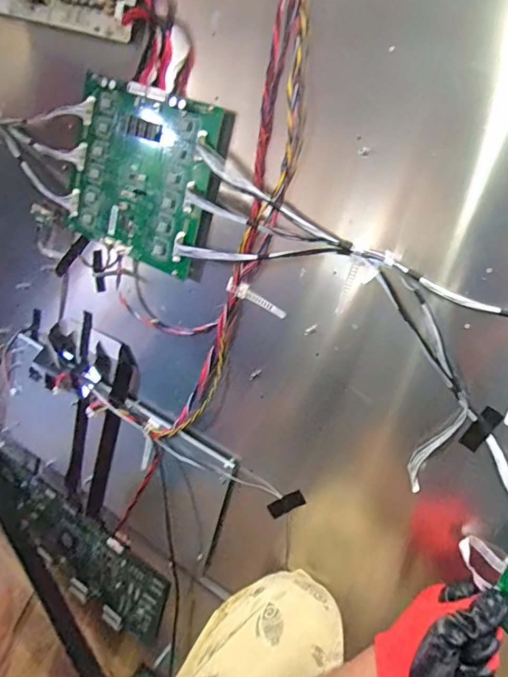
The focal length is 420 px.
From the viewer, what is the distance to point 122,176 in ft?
1.86

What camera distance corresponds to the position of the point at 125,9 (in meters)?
0.50

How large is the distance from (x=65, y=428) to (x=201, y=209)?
1.392 feet

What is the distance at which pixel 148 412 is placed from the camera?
2.160 feet

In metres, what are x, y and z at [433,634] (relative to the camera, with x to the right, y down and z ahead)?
(0.164, 0.252, 0.408)

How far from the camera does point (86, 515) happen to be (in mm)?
764

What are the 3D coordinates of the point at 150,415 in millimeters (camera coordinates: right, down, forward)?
(-135, 94, 653)

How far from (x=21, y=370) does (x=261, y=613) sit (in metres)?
0.51

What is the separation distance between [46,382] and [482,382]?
76.9 centimetres

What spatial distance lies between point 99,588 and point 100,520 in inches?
4.55

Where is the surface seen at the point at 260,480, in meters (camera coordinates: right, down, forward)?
(0.017, 0.173, 0.602)

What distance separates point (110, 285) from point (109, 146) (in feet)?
0.62

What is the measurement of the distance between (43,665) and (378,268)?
85.9 centimetres

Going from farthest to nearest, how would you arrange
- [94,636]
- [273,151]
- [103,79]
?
1. [94,636]
2. [103,79]
3. [273,151]

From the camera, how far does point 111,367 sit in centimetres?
66.7

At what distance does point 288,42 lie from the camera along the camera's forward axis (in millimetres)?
418

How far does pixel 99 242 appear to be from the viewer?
2.049 ft

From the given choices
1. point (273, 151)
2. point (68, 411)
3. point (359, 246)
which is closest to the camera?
point (359, 246)

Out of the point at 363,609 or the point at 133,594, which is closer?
the point at 363,609

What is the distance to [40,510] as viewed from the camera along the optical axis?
0.83 m

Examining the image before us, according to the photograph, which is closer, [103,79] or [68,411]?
[103,79]

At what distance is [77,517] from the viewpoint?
0.78 metres

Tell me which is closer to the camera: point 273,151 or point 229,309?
point 273,151
